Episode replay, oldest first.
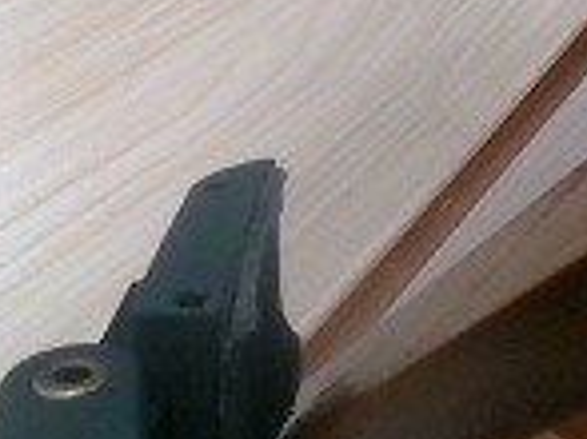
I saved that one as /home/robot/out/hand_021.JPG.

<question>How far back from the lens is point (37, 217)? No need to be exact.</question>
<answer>302 mm</answer>
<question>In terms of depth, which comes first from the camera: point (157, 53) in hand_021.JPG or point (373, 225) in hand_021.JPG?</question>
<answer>Point (373, 225) in hand_021.JPG</answer>
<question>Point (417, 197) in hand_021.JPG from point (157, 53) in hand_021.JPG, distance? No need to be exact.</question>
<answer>137 mm</answer>
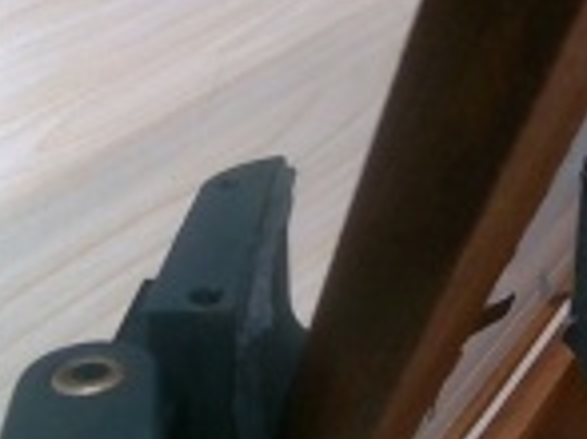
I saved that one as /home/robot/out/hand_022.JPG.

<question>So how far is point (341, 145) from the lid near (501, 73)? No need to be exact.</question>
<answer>294 mm</answer>
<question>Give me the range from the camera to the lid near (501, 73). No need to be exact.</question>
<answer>54 mm</answer>
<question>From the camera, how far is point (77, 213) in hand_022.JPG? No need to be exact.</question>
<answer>296 mm</answer>
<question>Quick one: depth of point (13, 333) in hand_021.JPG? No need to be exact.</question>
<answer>267 mm</answer>
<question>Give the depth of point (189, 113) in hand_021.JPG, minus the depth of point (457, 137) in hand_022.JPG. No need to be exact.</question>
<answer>293 mm</answer>
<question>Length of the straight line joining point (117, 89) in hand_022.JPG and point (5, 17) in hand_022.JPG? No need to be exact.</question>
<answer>68 mm</answer>
